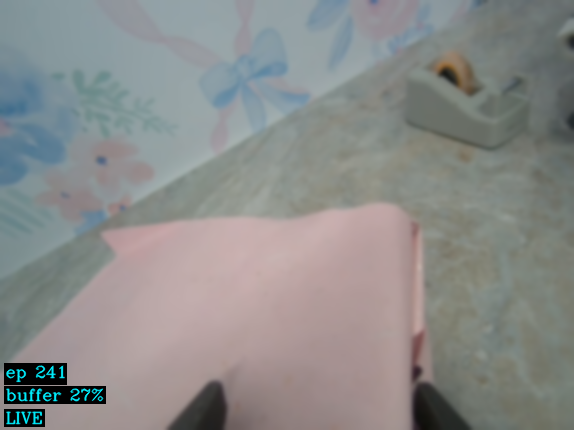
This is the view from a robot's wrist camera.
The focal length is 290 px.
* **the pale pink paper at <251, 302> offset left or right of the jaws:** 0.029 m to the left
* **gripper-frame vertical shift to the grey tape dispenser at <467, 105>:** 0.069 m up
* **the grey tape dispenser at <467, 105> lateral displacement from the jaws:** 0.141 m to the right
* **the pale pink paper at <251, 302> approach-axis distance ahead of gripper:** 0.037 m
